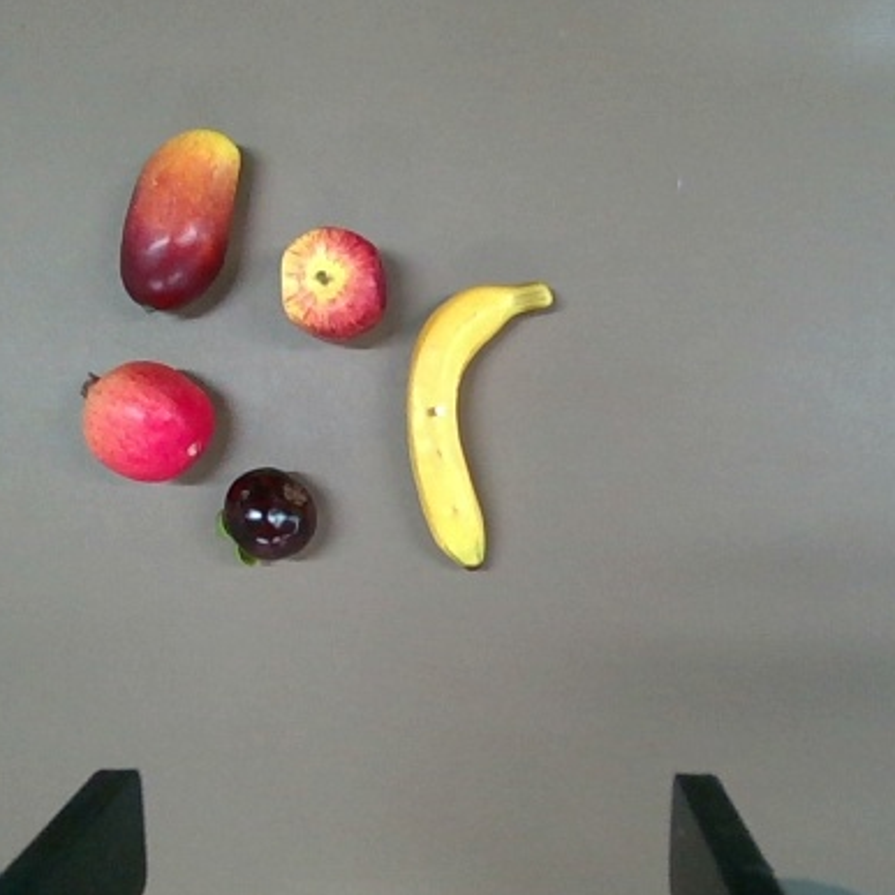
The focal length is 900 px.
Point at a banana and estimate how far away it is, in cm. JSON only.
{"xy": [472, 315], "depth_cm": 57.7}
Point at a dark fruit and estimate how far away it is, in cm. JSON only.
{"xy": [267, 516], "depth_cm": 57.1}
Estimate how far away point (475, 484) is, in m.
0.612
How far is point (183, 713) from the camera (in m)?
0.625
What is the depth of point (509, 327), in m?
0.608
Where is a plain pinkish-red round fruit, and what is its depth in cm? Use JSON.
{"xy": [144, 419], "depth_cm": 55.5}
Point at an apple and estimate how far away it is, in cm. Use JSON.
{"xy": [334, 292], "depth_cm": 55.1}
